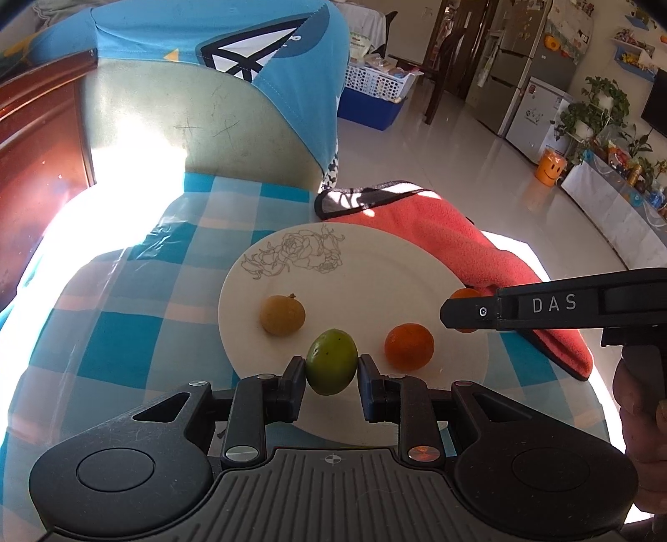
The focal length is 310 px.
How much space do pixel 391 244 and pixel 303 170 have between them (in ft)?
0.477

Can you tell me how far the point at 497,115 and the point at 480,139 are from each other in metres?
0.697

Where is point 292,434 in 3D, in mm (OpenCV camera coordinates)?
(-25, 86, 168)

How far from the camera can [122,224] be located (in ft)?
0.857

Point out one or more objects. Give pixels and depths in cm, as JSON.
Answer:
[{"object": "blue checked cloth", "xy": [109, 317], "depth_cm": 19.0}, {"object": "white plate", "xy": [375, 267], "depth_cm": 27.8}, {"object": "green fruit", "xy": [332, 361], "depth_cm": 14.4}, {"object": "brownish-yellow fruit", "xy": [282, 315], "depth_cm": 20.2}, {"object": "pink towel", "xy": [459, 250], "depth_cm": 28.7}, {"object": "small orange", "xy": [409, 347], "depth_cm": 19.7}]

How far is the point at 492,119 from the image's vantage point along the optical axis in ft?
8.247

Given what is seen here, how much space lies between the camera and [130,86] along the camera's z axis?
240mm

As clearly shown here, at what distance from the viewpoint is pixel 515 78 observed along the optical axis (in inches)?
81.92

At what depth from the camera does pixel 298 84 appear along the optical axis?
270 millimetres

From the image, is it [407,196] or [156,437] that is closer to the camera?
[156,437]

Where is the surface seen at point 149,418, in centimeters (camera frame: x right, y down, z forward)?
(-5.3, 3.8, 7.3)

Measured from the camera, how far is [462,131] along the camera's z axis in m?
2.161

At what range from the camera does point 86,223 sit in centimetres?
25.0

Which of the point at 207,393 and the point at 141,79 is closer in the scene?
the point at 207,393

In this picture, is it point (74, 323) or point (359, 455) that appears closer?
point (359, 455)

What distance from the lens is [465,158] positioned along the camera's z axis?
166.3 centimetres

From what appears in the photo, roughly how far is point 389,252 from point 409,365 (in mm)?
125

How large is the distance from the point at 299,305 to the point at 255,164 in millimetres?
215
